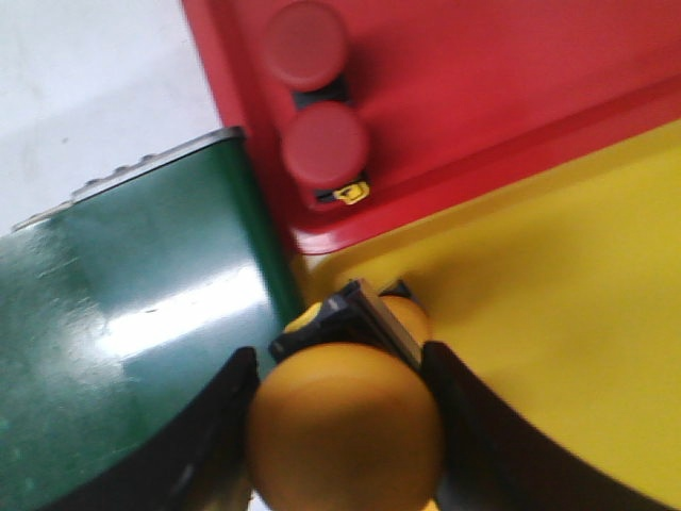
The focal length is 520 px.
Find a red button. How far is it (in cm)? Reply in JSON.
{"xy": [305, 37], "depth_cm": 22.6}
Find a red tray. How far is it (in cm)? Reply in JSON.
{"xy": [479, 95], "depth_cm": 29.6}
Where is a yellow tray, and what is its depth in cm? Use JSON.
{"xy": [547, 279], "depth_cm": 29.6}
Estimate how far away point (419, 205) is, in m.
0.269
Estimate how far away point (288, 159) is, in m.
0.227
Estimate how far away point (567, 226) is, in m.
0.295
